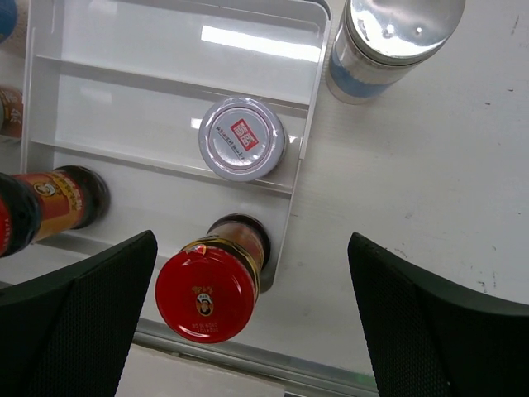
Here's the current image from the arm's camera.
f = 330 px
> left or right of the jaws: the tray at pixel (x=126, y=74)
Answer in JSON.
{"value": "left"}
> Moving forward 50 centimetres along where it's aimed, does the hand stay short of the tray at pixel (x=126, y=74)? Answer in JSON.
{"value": false}
